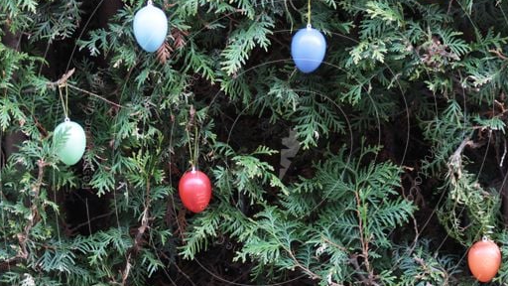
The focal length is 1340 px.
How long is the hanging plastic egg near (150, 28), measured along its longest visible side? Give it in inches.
approx. 2.4 inches

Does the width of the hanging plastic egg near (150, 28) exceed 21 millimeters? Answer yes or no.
yes

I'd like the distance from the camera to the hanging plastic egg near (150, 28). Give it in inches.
approx. 61.9 inches

